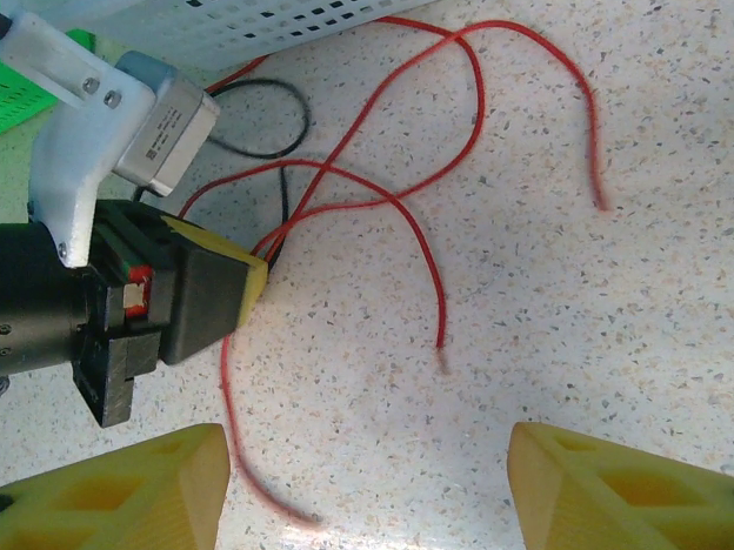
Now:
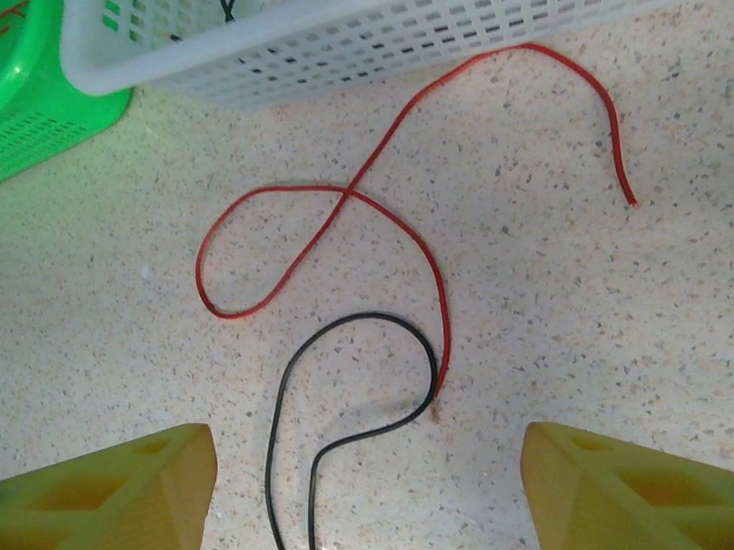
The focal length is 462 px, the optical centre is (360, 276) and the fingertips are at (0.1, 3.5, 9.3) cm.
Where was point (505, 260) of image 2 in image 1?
[483, 211]
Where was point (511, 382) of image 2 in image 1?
[492, 338]
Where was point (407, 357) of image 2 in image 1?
[384, 318]
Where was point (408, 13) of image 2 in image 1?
out of view
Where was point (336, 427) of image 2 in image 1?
[312, 395]
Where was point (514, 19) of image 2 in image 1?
out of view
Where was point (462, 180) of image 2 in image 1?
[438, 130]
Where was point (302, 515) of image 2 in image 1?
[279, 487]
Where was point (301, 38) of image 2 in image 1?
out of view
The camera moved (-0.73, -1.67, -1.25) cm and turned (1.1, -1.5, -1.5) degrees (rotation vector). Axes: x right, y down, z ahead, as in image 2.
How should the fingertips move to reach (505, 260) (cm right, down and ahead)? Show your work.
Same point in image 1: (483, 211)
Lens distortion: small
With the camera's turn undone = (483, 211) rotated by (-1.1, 1.5, 1.5) degrees = (497, 223)
Shift in y = 223 - 260 = -37 px
Pixels from centre = 223 - 276 = -53 px
Depth = (focal length × move down - pixels from centre × move ahead) / shift = (462 × (-1.67) - (-53) × (-1.25)) / (-37) = (-771.54 - 66.25) / (-37) = -837.79 / (-37) = 22.6 cm
Right of the camera = (x - centre x) × depth / focal length = (505 - 360) × 22.6 / 462 = 7.1 cm
Down from the camera = (y - centre y) × depth / focal length = (260 - 276) × 22.6 / 462 = -0.8 cm
Offset = (right, down, depth) - fingertips = (7.1, -0.8, 22.6) - (0.1, 3.5, 9.3) = (7.0, -4.3, 13.3) cm
Between the fingers? no
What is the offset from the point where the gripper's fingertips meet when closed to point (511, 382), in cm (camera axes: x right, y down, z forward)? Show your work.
Same point in image 1: (492, 338)
Lens distortion: small
With the camera's turn undone = (492, 338) rotated by (-1.1, 1.5, 1.5) degrees = (504, 351)
Shift in y = 351 - 382 = -31 px
Pixels from centre = 351 - 276 = 75 px
Depth = (focal length × move down - pixels from centre × move ahead) / shift = (462 × (-1.67) - 75 × (-1.25)) / (-31) = (-771.54 - (-93.75)) / (-31) = -677.79 / (-31) = 21.9 cm
Right of the camera = (x - centre x) × depth / focal length = (511 - 360) × 21.9 / 462 = 7.2 cm
Down from the camera = (y - centre y) × depth / focal length = (382 - 276) × 21.9 / 462 = 5.0 cm
Offset = (right, down, depth) - fingertips = (7.2, 5.0, 21.9) - (0.1, 3.5, 9.3) = (7.1, 1.5, 12.6) cm
Between the fingers? no
